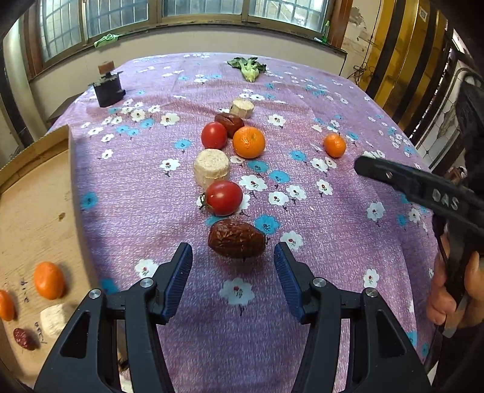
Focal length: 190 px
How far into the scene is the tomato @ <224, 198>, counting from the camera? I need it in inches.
6 inches

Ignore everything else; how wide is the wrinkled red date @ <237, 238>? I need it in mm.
29 millimeters

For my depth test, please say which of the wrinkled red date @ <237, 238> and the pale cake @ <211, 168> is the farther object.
The pale cake

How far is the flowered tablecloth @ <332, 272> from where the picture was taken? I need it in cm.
14 centimeters

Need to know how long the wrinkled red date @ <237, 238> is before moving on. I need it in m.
0.04 meters

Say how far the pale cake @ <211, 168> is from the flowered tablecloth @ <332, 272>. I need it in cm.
14 centimeters

